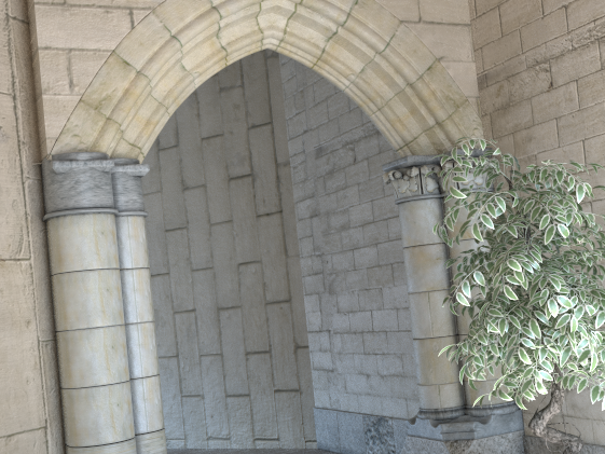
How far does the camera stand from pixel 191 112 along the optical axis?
7.76m

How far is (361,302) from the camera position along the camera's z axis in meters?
6.18

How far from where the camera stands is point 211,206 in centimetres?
762

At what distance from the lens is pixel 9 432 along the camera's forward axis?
3.75 m

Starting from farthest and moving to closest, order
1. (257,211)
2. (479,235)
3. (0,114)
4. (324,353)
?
(257,211) > (324,353) > (0,114) > (479,235)

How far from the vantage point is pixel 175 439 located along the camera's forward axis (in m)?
7.88

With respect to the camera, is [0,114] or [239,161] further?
[239,161]

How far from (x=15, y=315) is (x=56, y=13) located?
4.08 feet

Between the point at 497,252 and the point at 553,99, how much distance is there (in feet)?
3.42

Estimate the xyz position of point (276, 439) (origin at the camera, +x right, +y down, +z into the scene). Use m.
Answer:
(-0.19, 1.60, 7.21)

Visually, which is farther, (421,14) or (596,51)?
(421,14)

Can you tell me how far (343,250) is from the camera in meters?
6.38

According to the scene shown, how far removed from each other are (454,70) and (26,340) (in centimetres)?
240

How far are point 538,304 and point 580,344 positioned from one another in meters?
0.22

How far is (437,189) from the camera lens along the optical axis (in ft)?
15.6

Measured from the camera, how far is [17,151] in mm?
4005

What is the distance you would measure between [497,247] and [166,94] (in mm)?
1676

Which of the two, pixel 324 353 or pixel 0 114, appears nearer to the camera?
pixel 0 114

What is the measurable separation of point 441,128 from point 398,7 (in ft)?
2.09

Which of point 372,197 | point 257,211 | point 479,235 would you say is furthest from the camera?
point 257,211

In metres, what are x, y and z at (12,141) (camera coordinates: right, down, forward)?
(-1.17, -0.34, 3.98)

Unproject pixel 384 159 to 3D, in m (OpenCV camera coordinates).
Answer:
(0.50, -0.41, 5.78)

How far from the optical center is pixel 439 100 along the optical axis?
472 centimetres
